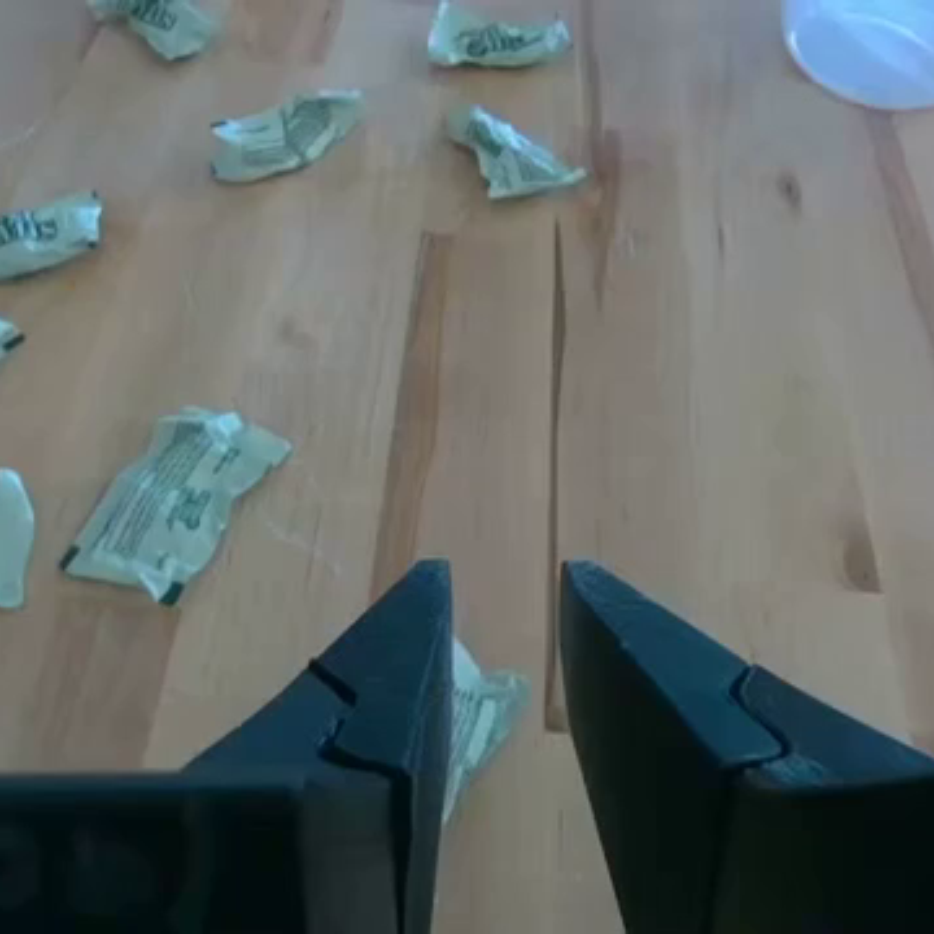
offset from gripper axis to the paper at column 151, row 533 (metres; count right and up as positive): -0.082, -0.033
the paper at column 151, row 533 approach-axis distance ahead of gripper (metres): 0.091
